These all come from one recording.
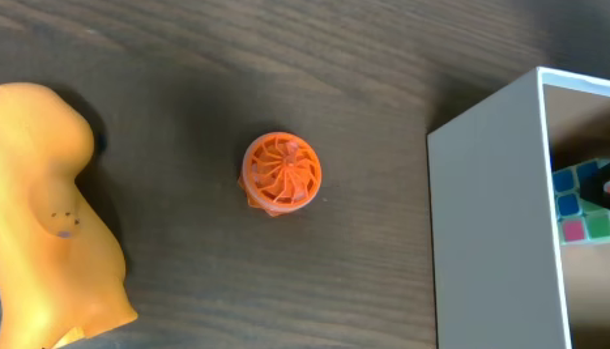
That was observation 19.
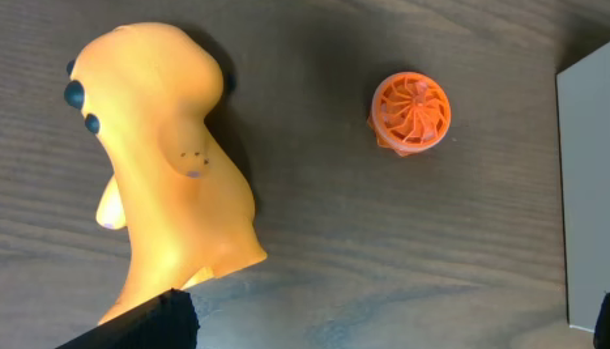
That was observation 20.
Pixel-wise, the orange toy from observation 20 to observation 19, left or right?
left
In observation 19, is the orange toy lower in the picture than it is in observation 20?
yes
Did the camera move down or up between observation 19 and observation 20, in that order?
down
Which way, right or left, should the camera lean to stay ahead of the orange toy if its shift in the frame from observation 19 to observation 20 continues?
right
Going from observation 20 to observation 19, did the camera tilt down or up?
up
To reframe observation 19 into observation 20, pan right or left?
left
